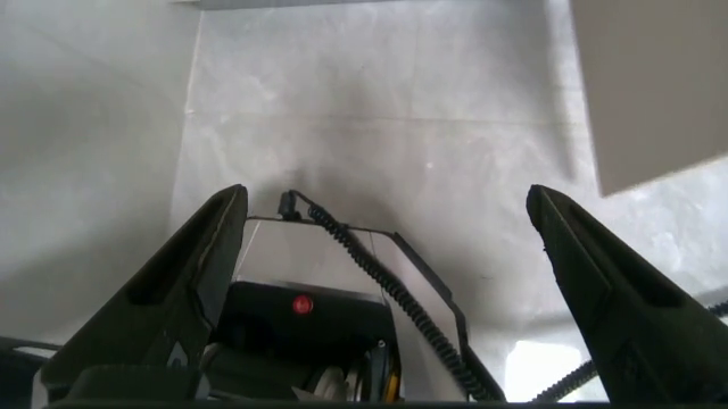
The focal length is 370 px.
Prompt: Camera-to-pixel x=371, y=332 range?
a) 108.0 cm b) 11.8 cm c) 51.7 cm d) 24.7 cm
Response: c

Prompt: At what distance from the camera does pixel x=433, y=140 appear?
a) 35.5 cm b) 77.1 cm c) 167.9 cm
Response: b

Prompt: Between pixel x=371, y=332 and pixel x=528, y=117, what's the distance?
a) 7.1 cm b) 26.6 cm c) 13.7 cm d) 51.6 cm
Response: d

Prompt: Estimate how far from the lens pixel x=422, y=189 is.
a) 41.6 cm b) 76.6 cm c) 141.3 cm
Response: b

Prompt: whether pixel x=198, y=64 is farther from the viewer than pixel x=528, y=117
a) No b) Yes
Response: b

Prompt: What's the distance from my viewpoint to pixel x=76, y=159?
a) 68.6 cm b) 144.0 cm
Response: a

